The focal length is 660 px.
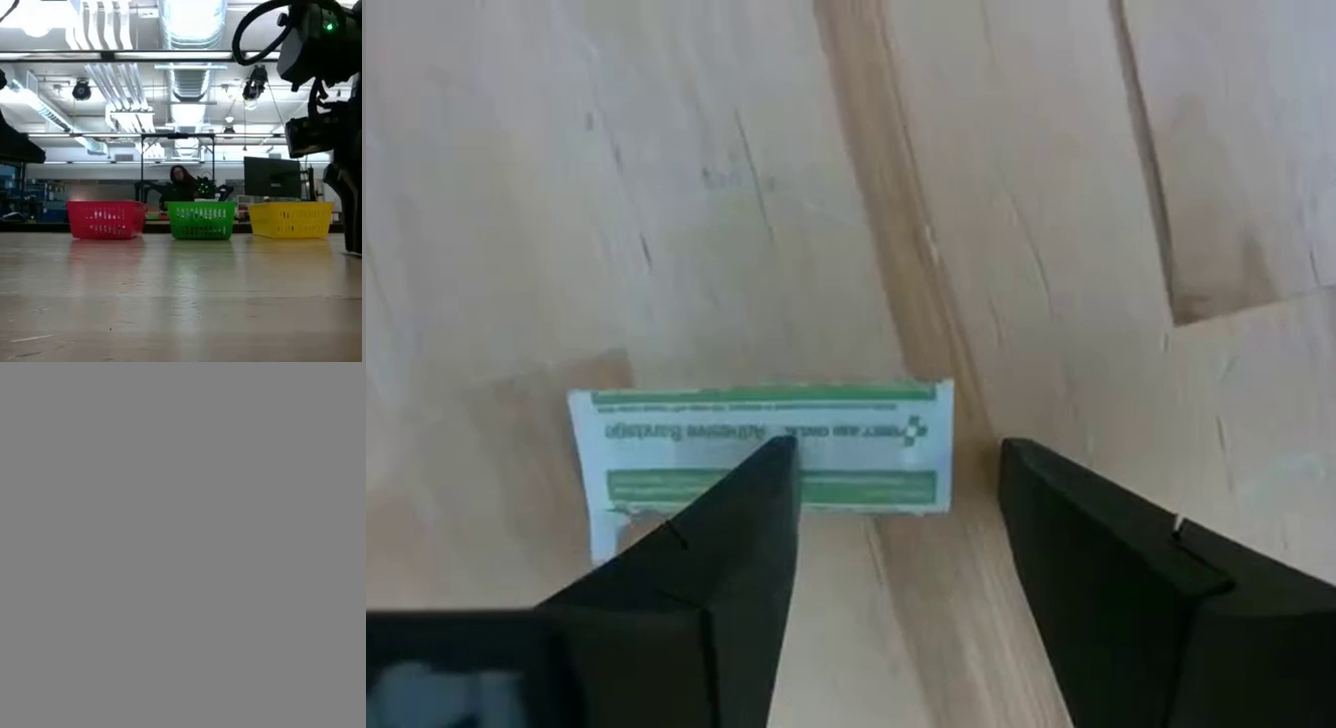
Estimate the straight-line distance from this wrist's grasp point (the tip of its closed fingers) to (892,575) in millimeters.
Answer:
17

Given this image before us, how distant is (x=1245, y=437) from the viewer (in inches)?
3.79

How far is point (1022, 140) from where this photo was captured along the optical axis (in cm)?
8.9

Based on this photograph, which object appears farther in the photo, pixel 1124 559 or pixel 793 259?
pixel 793 259

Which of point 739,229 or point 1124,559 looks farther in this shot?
point 739,229

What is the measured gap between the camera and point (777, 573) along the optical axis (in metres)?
0.084

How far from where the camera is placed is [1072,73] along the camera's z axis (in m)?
0.087

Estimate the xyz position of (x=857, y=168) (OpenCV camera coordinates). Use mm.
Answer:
(1, -26, 89)

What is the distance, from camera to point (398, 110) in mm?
88

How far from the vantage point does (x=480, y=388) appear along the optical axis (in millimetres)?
94

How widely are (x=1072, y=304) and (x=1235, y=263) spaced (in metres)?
0.024

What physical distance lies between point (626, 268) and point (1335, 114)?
0.326 feet

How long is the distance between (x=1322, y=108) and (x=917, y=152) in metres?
0.056

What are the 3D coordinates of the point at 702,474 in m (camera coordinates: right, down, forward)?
(-0.022, 0.016, 0.097)

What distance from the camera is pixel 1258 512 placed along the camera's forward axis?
9.8 cm

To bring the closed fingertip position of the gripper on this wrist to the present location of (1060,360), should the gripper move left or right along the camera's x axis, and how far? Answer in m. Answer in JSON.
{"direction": "right", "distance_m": 0.019}

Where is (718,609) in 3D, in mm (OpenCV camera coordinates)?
(-12, 23, 60)

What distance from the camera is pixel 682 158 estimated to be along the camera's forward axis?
0.292 feet

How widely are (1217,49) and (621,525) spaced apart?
0.351 ft

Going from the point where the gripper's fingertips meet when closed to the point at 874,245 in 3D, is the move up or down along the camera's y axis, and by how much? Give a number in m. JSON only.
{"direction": "up", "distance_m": 0.035}

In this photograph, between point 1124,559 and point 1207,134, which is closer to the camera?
point 1124,559

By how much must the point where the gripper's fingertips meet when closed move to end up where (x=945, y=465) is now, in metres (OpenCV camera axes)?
(0.003, -0.004, -0.013)

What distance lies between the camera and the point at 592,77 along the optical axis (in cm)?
8.7

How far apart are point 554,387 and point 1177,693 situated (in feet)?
0.278

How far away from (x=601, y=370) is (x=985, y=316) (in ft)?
0.181
